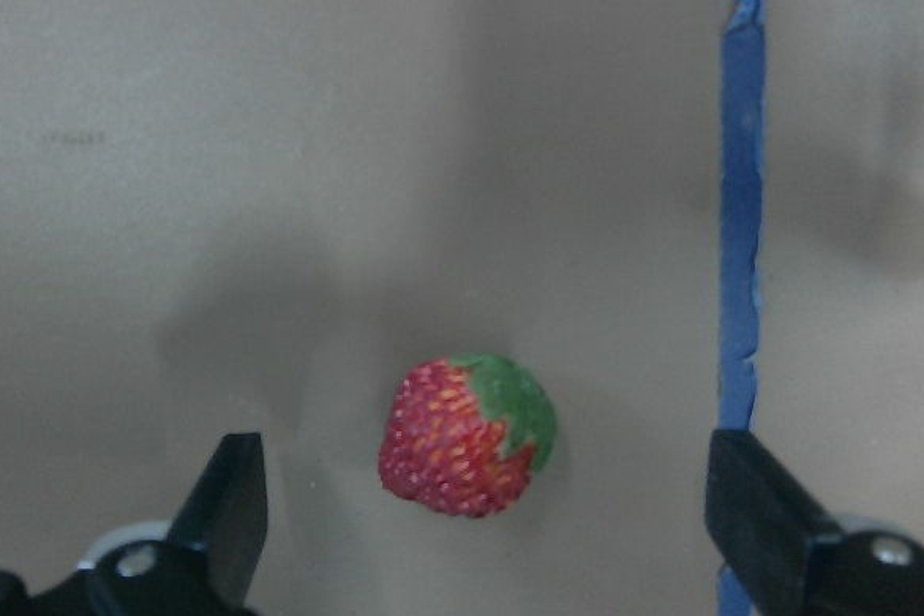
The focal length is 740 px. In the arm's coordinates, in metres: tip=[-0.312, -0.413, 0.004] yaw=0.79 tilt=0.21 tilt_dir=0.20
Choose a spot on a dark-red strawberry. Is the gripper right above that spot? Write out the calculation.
Dark-red strawberry: at (469, 438)
Going straight down, the gripper lands at: (484, 453)
Error right in the picture: about -0.007 m
Error up in the picture: about 0.014 m
Picture right, in the arm's axes = (cos(yaw), sin(yaw)) = (cos(0.79), sin(0.79)) = (0.704, 0.710)
Picture up, in the arm's axes = (-sin(yaw), cos(yaw)) = (-0.710, 0.704)
Move = error right * picture right + error up * picture up = -0.007 * (0.704, 0.710) + 0.014 * (-0.710, 0.704) = (-0.015, 0.005) m
Goal = tip + move = (-0.312, -0.413) + (-0.015, 0.005) = (-0.327, -0.408) m
Distance to move = sqrt((-0.015)^2 + 0.005^2) = 0.016 m
Lined up (within 0.02 m)? 0.016 < 0.02, so yes
